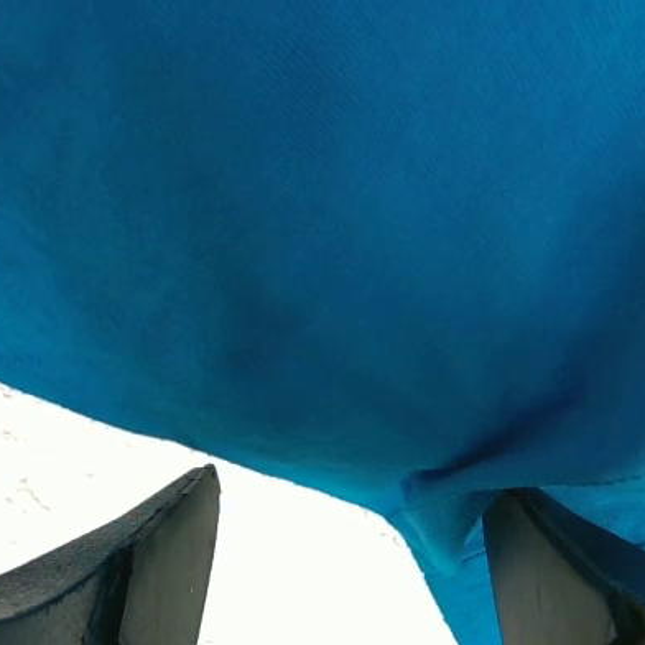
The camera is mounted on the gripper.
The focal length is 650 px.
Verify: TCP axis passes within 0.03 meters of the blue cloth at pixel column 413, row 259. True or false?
false
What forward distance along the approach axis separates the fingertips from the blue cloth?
approximately 0.008 meters
